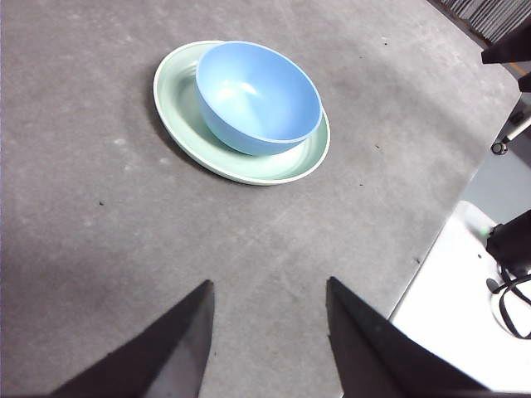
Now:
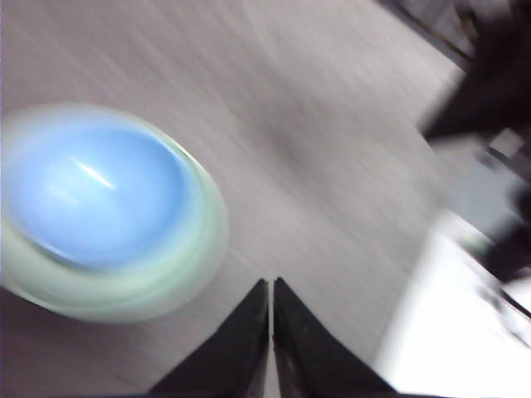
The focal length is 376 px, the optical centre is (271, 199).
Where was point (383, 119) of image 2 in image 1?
[401, 98]
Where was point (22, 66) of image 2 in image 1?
[21, 22]
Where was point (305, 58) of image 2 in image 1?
[322, 28]
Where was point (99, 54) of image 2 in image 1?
[103, 12]
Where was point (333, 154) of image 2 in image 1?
[347, 133]
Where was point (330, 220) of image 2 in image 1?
[341, 203]
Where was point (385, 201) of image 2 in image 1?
[399, 186]
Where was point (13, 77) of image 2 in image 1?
[11, 33]
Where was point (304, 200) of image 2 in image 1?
[315, 180]
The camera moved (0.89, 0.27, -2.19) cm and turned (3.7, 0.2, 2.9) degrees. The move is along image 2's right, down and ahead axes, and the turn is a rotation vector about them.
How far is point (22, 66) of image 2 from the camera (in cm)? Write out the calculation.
Match in image 1: (21, 22)
Lens distortion: small
With the camera's turn undone = (21, 22) rotated by (-3.7, -0.2, -2.9) degrees = (18, 63)
Disparity in x = 18 − 22 = -4 px, too small to triangulate
Depth by eye ≈ 41.0 cm
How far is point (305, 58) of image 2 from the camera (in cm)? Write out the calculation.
Match in image 1: (322, 28)
Lens distortion: small
With the camera's turn undone = (322, 28) rotated by (-3.7, -0.2, -2.9) degrees = (311, 54)
Disparity in x = 311 − 305 = 6 px, too small to triangulate
Depth by eye ≈ 64.3 cm
